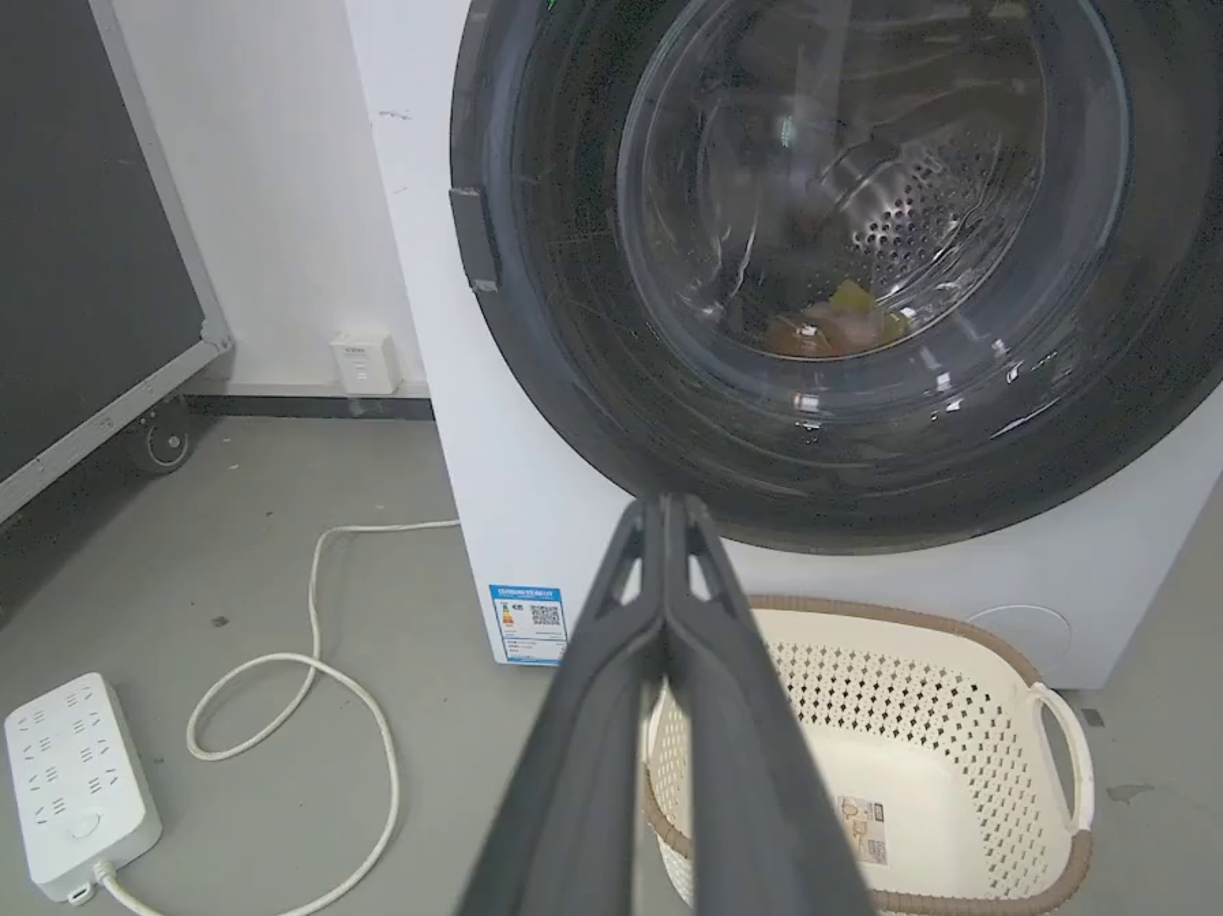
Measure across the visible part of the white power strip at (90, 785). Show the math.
Physical span ≈ 10.8 cm
Edge pixels: (17, 812), (139, 768)
Span in the image = √((139 - 17)² + (812 - 768)²) = 130 px
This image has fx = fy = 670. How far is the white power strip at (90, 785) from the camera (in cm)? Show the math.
Depth = focal length × physical span / span in the image = 670 × 10.8 / 130 = 55.7 cm
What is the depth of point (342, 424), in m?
1.196
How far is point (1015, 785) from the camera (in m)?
0.518
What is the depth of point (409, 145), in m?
0.412
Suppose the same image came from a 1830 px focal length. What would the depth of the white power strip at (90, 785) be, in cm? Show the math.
Depth = focal length × physical span / span in the image = 1830 × 10.8 / 130 = 152.0 cm
